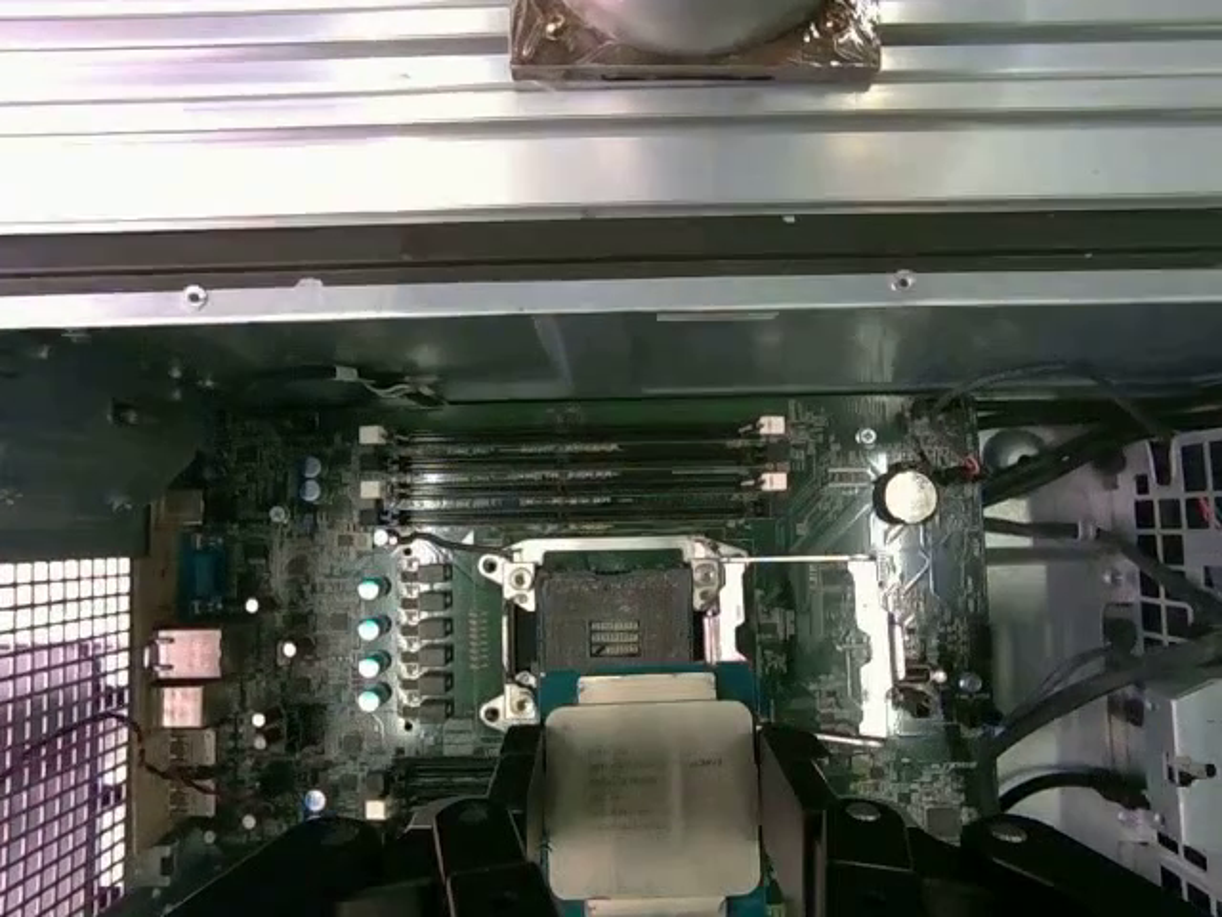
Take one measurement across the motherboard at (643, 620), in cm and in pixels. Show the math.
Physical size ≈ 30.2 cm
Opposite edges: (166, 627), (985, 616)
Size in the image = √((985 − 166)² + (627 − 616)²) = 819 px
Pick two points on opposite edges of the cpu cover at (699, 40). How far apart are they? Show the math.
Physical size ≈ 15.3 cm
Opposite edges: (512, 40), (877, 40)
Size in the image = 877 − 512 = 365 px
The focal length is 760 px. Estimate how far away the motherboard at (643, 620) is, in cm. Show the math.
Depth = focal length × physical size ÷ size in the image = 760 × 30.2 ÷ 819 = 28.0 cm
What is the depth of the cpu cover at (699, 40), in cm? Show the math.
Depth = focal length × physical size ÷ size in the image = 760 × 15.3 ÷ 365 = 31.9 cm
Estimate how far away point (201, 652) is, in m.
0.26
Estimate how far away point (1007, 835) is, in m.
0.11
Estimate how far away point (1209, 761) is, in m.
0.20
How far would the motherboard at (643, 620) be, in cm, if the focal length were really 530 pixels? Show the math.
Depth = focal length × physical size ÷ size in the image = 530 × 30.2 ÷ 819 = 19.5 cm
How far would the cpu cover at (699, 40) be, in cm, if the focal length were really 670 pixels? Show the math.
Depth = focal length × physical size ÷ size in the image = 670 × 15.3 ÷ 365 = 28.1 cm
